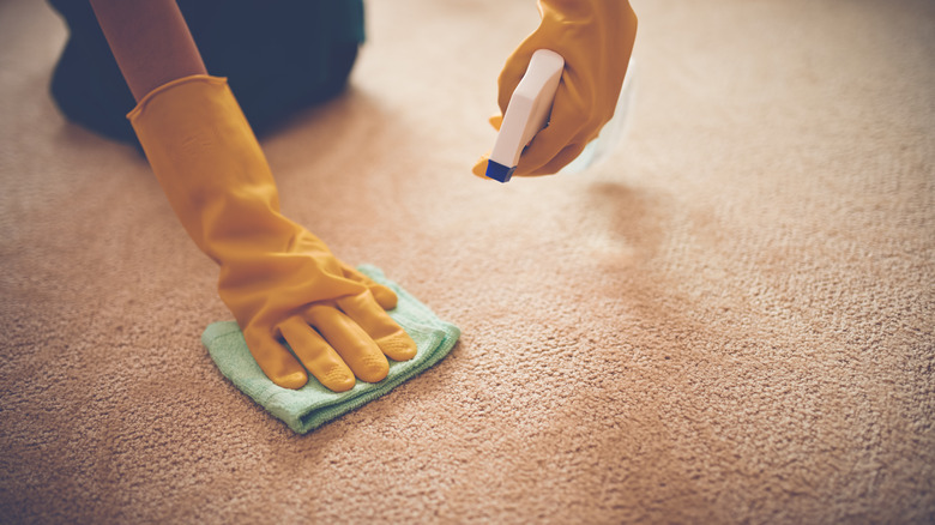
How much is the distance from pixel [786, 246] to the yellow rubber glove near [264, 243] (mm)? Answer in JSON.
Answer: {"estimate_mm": 428}
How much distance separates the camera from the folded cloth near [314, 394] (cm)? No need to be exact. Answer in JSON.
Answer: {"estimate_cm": 40}
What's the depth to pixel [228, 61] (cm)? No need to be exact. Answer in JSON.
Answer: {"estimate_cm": 60}
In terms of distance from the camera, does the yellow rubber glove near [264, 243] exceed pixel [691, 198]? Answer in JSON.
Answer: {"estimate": false}
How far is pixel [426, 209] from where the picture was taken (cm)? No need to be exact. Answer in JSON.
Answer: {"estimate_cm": 57}
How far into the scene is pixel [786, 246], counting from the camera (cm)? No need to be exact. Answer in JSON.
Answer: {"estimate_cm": 51}
